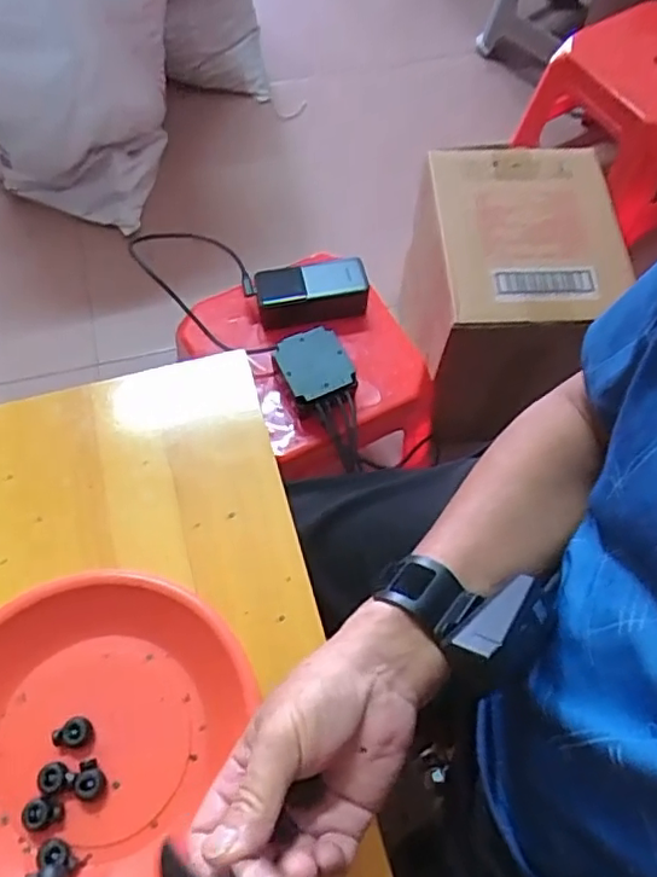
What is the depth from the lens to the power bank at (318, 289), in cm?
84.2
